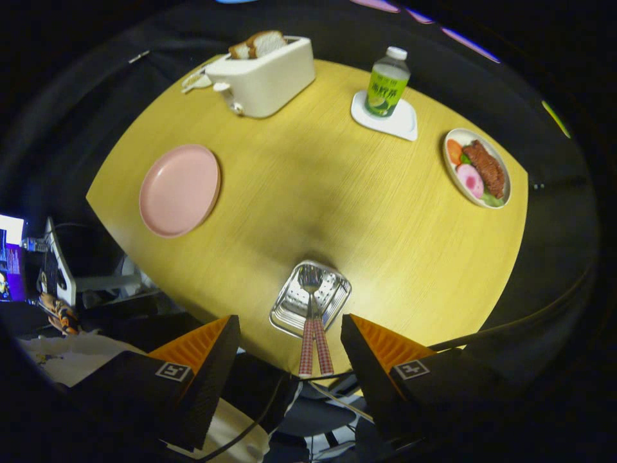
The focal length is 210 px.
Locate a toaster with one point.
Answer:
(262, 76)

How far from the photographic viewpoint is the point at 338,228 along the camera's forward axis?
341mm

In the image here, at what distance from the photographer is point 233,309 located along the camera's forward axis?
1.073 ft

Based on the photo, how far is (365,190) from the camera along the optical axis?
13.64 inches

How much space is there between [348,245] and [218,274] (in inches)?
8.99

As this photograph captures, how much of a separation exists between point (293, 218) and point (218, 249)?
14.5 cm

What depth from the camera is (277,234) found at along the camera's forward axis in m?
0.345

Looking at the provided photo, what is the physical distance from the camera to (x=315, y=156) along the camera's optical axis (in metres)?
0.362

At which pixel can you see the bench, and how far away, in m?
(326, 193), 0.351 m

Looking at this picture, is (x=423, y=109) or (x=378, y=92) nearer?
(x=378, y=92)

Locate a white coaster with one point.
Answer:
(390, 123)

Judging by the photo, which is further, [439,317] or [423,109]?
[423,109]

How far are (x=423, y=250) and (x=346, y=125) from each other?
306 millimetres

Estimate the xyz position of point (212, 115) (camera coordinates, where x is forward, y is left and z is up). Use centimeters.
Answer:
(39.6, 22.3, 32.6)

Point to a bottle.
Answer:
(387, 83)

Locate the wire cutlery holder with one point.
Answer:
(334,297)

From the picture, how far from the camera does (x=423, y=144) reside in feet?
1.144

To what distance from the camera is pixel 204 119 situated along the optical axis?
39.5 cm

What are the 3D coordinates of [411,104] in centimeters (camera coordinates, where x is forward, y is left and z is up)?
(36.2, -24.9, 34.4)

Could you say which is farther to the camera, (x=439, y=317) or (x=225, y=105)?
(x=225, y=105)

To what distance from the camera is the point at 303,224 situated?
34.5cm

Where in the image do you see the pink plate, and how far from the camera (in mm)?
[178,190], 361 mm

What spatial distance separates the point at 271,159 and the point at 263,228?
150 mm
